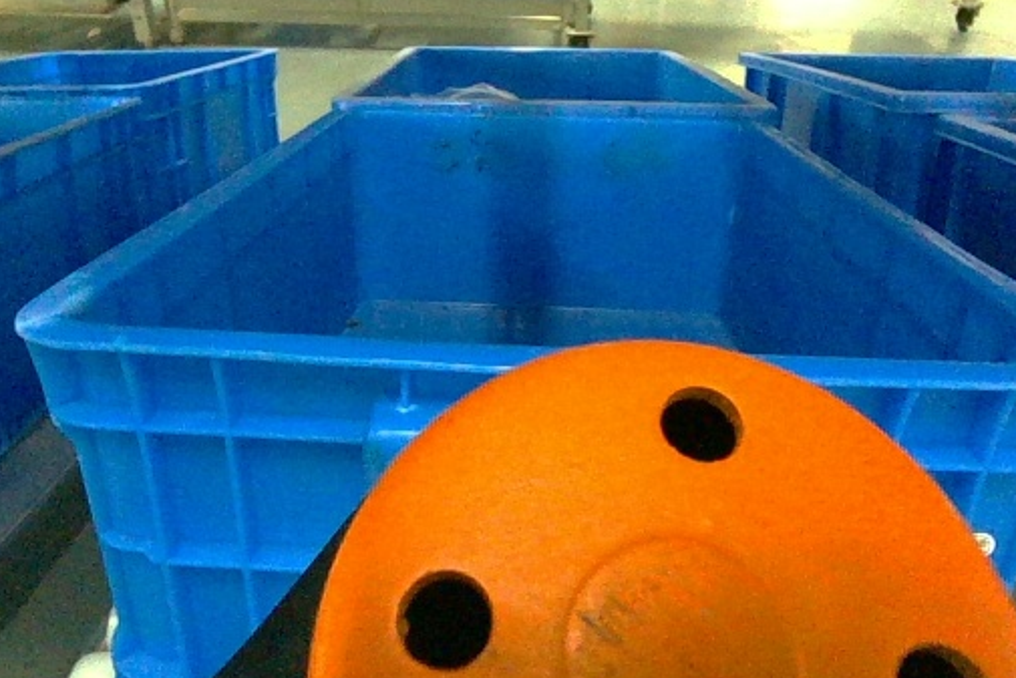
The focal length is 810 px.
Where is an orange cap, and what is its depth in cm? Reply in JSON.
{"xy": [676, 586], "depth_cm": 6.5}
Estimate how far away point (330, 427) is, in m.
0.23
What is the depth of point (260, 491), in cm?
24.3
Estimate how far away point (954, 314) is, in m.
0.29
